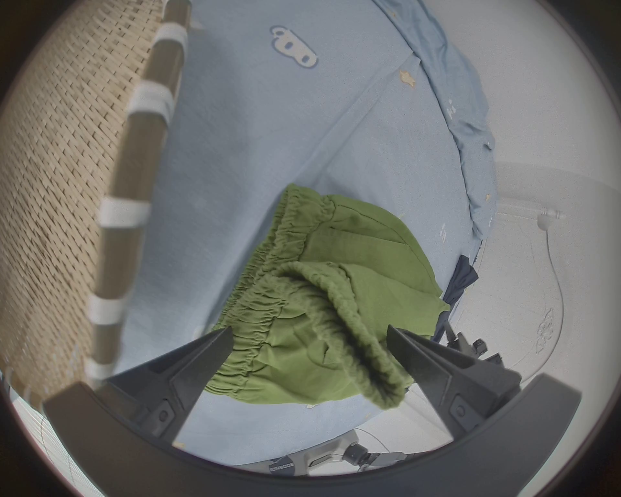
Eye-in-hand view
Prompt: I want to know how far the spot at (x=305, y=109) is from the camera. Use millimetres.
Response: I'd estimate 108 millimeters.

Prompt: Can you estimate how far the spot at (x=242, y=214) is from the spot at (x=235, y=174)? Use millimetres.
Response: Looks like 27 millimeters.

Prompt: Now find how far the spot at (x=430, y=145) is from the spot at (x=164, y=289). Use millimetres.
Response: About 387 millimeters.

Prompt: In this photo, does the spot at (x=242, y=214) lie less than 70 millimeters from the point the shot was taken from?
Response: No

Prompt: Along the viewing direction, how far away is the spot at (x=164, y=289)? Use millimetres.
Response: Approximately 88 millimeters.

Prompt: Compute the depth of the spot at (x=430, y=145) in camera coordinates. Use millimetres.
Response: Close to 219 millimeters.

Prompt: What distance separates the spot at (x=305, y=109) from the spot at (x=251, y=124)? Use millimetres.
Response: Straight line: 46 millimeters.

